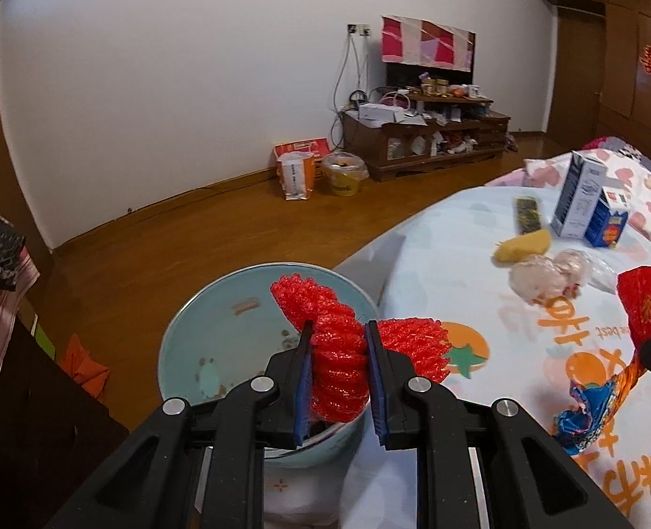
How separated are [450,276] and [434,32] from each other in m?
2.249

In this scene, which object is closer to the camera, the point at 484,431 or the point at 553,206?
the point at 484,431

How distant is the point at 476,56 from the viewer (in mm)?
1939

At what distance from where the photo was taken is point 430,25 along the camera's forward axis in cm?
150.0

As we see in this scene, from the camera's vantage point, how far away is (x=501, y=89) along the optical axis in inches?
90.13

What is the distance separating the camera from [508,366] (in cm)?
20.1

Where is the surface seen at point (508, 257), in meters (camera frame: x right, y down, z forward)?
(0.211, -0.008, 0.289)

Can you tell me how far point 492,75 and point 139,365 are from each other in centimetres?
353.7

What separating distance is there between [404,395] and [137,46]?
2000 millimetres

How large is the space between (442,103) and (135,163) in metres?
2.166

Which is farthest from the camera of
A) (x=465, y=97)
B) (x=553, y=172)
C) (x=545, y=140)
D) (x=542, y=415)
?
(x=545, y=140)

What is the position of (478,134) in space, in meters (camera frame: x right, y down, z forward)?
(1.257, -1.069, 1.994)

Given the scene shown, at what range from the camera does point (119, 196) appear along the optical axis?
1.573 meters

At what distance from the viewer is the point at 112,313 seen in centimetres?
108.4

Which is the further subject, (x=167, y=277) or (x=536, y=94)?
(x=536, y=94)

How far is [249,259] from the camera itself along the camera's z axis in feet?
4.375

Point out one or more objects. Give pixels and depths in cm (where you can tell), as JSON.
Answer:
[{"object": "open pale-blue bin", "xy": [188, 326], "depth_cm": 29.8}, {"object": "red foam net", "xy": [339, 363]}]

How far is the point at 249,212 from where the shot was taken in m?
1.649
